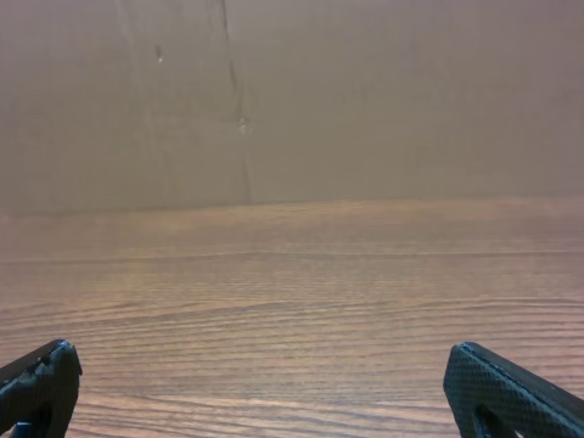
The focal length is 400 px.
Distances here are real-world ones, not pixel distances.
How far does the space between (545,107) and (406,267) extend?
0.32 m

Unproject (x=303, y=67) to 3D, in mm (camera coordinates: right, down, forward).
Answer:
(15, -210, 547)

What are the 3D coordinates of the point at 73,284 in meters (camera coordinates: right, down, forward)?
(-0.269, 0.080, 0.464)

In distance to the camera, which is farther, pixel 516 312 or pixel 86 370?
pixel 516 312

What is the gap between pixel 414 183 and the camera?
62.1 cm

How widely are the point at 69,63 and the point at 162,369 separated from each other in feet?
1.53

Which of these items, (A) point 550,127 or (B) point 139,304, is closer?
(B) point 139,304

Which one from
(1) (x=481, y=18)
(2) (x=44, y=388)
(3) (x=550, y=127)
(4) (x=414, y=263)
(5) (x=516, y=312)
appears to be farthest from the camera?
(3) (x=550, y=127)

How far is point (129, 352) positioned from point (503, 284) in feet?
1.24

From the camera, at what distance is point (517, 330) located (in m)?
0.36

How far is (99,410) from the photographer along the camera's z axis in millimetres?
301

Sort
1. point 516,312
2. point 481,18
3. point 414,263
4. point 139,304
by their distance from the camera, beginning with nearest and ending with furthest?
point 516,312 → point 139,304 → point 414,263 → point 481,18

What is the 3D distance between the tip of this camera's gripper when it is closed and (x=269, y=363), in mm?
261

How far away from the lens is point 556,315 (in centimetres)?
37.6

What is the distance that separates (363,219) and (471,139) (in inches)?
7.70

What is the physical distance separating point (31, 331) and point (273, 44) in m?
0.46

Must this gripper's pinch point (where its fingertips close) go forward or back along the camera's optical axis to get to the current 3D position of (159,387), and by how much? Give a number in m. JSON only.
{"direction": "forward", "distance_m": 0.224}

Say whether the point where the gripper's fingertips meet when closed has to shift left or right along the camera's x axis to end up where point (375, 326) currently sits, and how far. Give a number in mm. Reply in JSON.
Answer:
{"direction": "right", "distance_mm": 84}

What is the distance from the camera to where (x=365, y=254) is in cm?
48.8

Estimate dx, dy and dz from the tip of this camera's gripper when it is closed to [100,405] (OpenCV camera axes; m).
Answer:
(-0.146, 0.116, 0.210)

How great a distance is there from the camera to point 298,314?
0.40 metres

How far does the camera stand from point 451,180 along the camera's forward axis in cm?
61.7

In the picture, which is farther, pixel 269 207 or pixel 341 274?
pixel 269 207

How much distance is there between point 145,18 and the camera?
0.52m

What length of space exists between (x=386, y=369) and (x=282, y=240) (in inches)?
9.54

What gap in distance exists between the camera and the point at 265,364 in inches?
13.31

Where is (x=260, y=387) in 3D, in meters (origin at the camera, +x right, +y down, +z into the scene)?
(-0.025, 0.136, 0.317)
